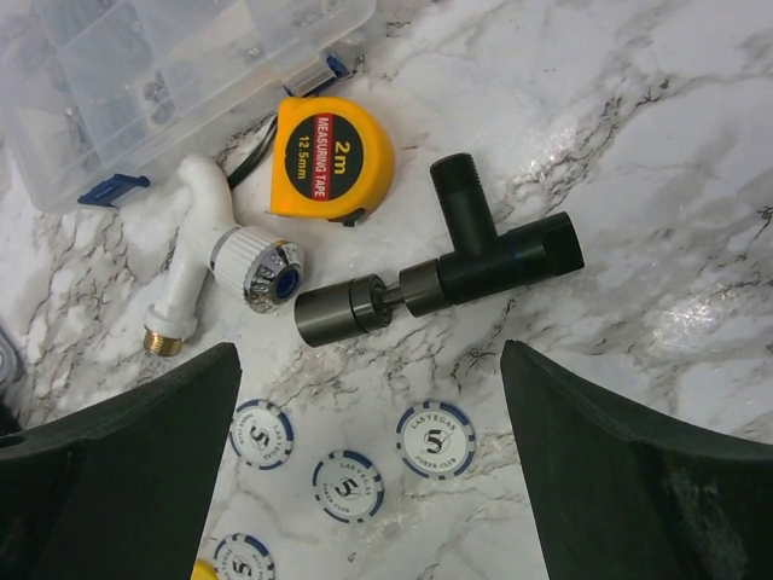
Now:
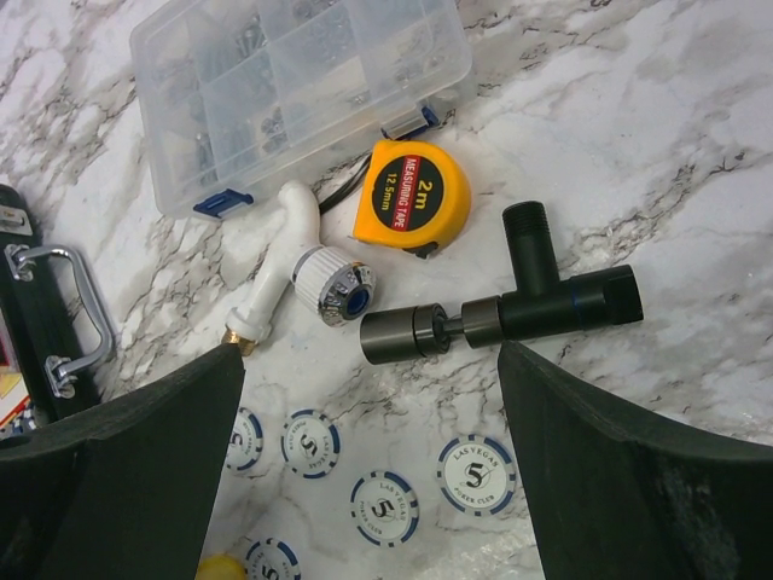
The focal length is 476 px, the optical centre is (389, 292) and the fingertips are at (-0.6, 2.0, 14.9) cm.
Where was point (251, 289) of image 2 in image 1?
[166, 282]
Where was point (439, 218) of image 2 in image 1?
[362, 181]
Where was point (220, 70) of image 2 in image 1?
[79, 26]
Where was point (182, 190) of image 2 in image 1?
[62, 179]
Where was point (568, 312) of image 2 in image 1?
[509, 268]
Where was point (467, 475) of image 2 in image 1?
[427, 442]
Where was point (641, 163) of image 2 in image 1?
[568, 100]
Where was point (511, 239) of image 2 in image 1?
[442, 197]
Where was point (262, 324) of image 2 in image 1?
[186, 318]
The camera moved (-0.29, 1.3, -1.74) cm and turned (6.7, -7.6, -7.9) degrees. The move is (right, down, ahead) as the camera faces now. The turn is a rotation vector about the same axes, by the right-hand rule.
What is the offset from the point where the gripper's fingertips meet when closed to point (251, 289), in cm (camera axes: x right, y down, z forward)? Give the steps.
Match in image 1: (166, 282)
Lens distortion: small
Corrected for the turn = (166, 282) rotated by (-6.7, 7.6, 7.9) degrees = (238, 312)
Shift in y = 312 − 289 = 23 px
Pixels from centre = 312 − 292 = 20 px
Depth = (focal length × move down − pixels from centre × move ahead) ÷ shift = (476 × 1.3 − 20 × (-1.74)) ÷ 23 = (618.8 − (-34.8)) ÷ 23 = 653.6 ÷ 23 = 28.4 cm
Right of the camera = (x − centre x) × depth ÷ focal length = (251 − 389) × 28.4 ÷ 476 = -8.2 cm
Down from the camera = (y − centre y) × depth ÷ focal length = (289 − 292) × 28.4 ÷ 476 = -0.2 cm
Offset = (right, down, depth) − fingertips = (-8.2, -0.2, 28.4) − (-0.6, 2.0, 14.9) = (-7.6, -2.2, 13.5) cm
Between the fingers? no
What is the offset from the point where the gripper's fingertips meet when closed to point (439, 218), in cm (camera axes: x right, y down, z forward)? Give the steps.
Match in image 1: (362, 181)
Lens distortion: small
Corrected for the turn = (362, 181) rotated by (-6.7, 7.6, 7.9) degrees = (436, 240)
Shift in y = 240 − 218 = 22 px
Pixels from centre = 240 − 292 = -52 px
Depth = (focal length × move down − pixels from centre × move ahead) ÷ shift = (476 × 1.3 − (-52) × (-1.74)) ÷ 22 = (618.8 − 90.48) ÷ 22 = 528.32 ÷ 22 = 24.0 cm
Right of the camera = (x − centre x) × depth ÷ focal length = (439 − 389) × 24.0 ÷ 476 = 2.5 cm
Down from the camera = (y − centre y) × depth ÷ focal length = (218 − 292) × 24.0 ÷ 476 = -3.7 cm
Offset = (right, down, depth) − fingertips = (2.5, -3.7, 24.0) − (-0.6, 2.0, 14.9) = (3.1, -5.7, 9.1) cm
Between the fingers? no
